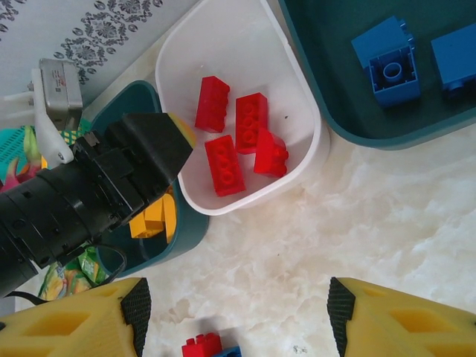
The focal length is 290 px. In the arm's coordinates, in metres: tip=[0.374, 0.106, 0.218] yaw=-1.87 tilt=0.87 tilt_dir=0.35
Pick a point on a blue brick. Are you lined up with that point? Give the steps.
Blue brick: pixel (394, 76)
Where the gripper would land, going straight down: (375, 259)
Gap right in the image ~ 0.038 m
Gap up in the image ~ 0.145 m
Image right, in the arm's axes = (cos(yaw), sin(yaw)) = (cos(-1.87), sin(-1.87)) = (-0.295, -0.956)
Image up, in the arm's axes = (-sin(yaw), cos(yaw)) = (0.956, -0.295)
Move = gap right * image right + gap up * image up = 0.038 * (-0.295, -0.956) + 0.145 * (0.956, -0.295) = (0.127, -0.079) m
New position = tip + move = (0.374, 0.106) + (0.127, -0.079) = (0.501, 0.027) m
Distance to move = sqrt(0.127**2 + (-0.079)**2) = 0.150 m
Lined up (within 0.02 m)? 0.150 >= 0.02, so no
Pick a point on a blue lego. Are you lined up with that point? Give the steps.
Blue lego: pixel (454, 48)
Where the gripper would land, going straight down: (375, 259)
Gap right in the image ~ 0.078 m
Gap up in the image ~ 0.157 m
Image right, in the arm's axes = (cos(yaw), sin(yaw)) = (cos(-1.87), sin(-1.87)) = (-0.295, -0.956)
Image up, in the arm's axes = (-sin(yaw), cos(yaw)) = (0.956, -0.295)
Move = gap right * image right + gap up * image up = 0.078 * (-0.295, -0.956) + 0.157 * (0.956, -0.295) = (0.127, -0.121) m
New position = tip + move = (0.374, 0.106) + (0.127, -0.121) = (0.501, -0.015) m
Distance to move = sqrt(0.127**2 + (-0.121)**2) = 0.175 m
Lined up (within 0.02 m)? 0.175 >= 0.02, so no
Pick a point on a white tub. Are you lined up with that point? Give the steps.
White tub: pixel (232, 40)
Where the gripper would land, going straight down: (375, 259)
Gap right in the image ~ -0.143 m
Gap up in the image ~ 0.276 m
Image right, in the arm's axes = (cos(yaw), sin(yaw)) = (cos(-1.87), sin(-1.87)) = (-0.295, -0.956)
Image up, in the arm's axes = (-sin(yaw), cos(yaw)) = (0.956, -0.295)
Move = gap right * image right + gap up * image up = -0.143 * (-0.295, -0.956) + 0.276 * (0.956, -0.295) = (0.306, 0.055) m
New position = tip + move = (0.374, 0.106) + (0.306, 0.055) = (0.680, 0.161) m
Distance to move = sqrt(0.306**2 + 0.055**2) = 0.311 m
Lined up (within 0.02 m)? 0.311 >= 0.02, so no
